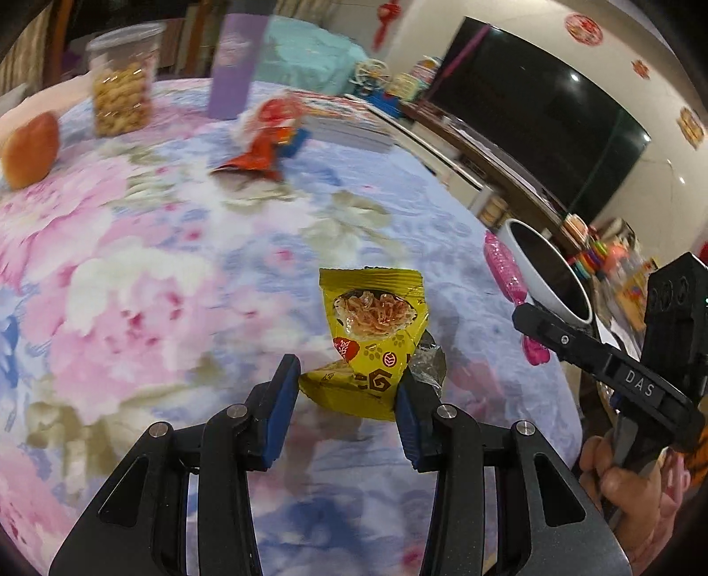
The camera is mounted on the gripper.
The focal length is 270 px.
**Question:** The surface at 273,309: less than 40 centimetres from camera?
A. Yes B. No
**Answer:** A. Yes

**Question:** Of the two, the surface at 430,309 and the surface at 321,490, which one is farther back?
A. the surface at 430,309 B. the surface at 321,490
**Answer:** A. the surface at 430,309

**Question:** Quick one: depth of the surface at 317,132?
A. 17 centimetres B. 32 centimetres
**Answer:** B. 32 centimetres

**Question:** From the camera, how far is the surface at 216,182?
A. 20 centimetres B. 34 centimetres
**Answer:** A. 20 centimetres

**Question:** Is the surface at 366,512 more remote from the camera than the surface at 326,209?
A. Yes B. No
**Answer:** B. No

**Question:** need distance the surface at 326,209 to the surface at 317,132
A. 29 centimetres B. 18 centimetres C. 7 centimetres D. 11 centimetres
**Answer:** B. 18 centimetres

